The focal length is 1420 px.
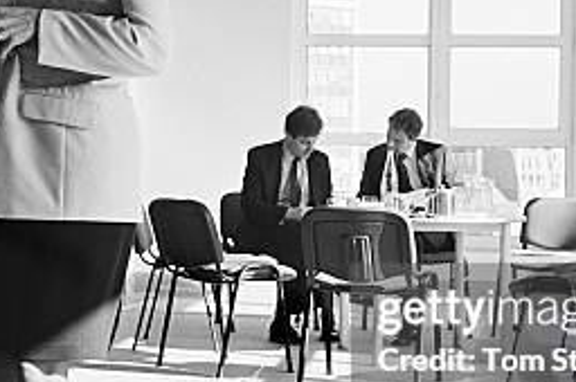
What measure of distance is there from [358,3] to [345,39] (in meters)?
0.33

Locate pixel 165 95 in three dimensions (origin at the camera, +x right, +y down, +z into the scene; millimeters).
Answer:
(-1007, -785, 11641)

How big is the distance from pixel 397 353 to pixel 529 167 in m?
4.48

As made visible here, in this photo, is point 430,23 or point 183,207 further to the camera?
point 430,23

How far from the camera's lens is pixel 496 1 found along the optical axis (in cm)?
1190

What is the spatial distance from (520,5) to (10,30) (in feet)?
30.9

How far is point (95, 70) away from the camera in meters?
2.93

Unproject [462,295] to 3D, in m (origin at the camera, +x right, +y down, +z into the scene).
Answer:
(0.98, 0.59, 8.05)

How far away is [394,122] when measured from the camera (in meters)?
8.23

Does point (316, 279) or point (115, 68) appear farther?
point (316, 279)

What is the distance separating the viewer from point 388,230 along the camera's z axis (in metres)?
6.46

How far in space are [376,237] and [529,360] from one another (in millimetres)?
1764

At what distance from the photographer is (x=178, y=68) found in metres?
11.6

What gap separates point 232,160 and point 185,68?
85 centimetres

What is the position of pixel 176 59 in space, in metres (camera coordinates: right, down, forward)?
(-0.91, -1.07, 11.57)

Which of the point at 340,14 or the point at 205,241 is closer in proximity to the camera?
the point at 205,241

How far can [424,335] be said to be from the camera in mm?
8668

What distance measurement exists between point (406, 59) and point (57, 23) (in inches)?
363

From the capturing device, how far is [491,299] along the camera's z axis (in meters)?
10.2

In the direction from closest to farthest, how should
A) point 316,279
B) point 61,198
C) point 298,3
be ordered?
point 61,198, point 316,279, point 298,3

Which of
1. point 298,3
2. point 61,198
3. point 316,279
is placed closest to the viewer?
point 61,198

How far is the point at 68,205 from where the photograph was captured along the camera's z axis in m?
2.94

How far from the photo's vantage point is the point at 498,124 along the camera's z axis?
11862 mm
